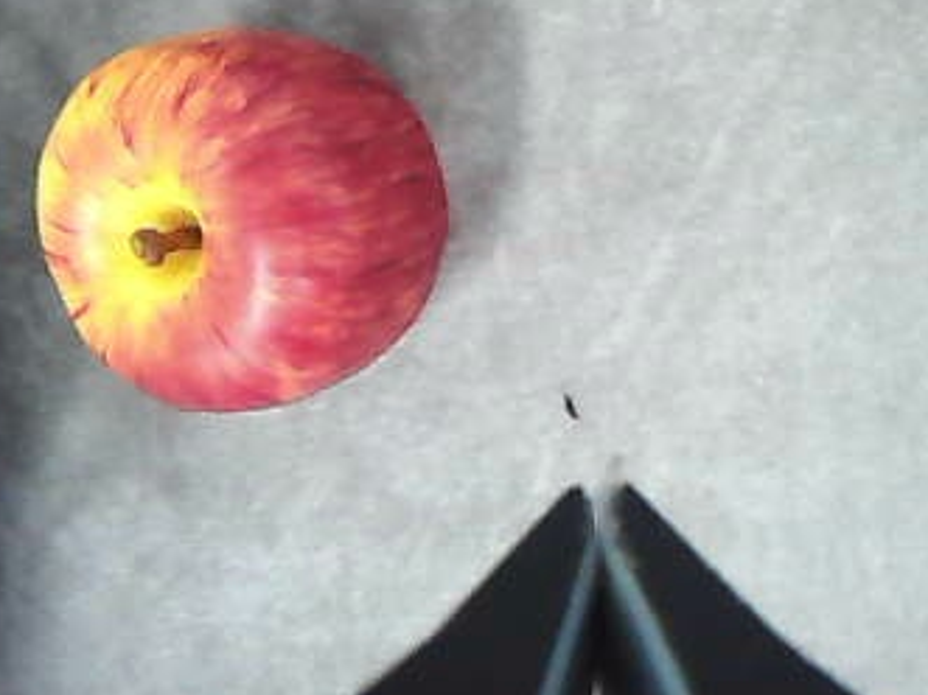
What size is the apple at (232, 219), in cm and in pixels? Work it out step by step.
Real size ≈ 7.6 cm
Endpoints: (50, 268), (440, 164)
Size in pixels = sqrt((440 - 50)^2 + (268 - 164)^2) = 404 px
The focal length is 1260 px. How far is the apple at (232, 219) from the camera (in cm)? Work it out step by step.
Depth = focal length * real size / size in pixels = 1260 * 7.6 / 404 = 23.7 cm
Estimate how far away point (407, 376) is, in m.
0.29
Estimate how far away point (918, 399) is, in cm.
25.7
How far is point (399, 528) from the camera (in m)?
0.29
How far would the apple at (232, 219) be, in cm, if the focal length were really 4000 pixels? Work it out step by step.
Depth = focal length * real size / size in pixels = 4000 * 7.6 / 404 = 75.2 cm
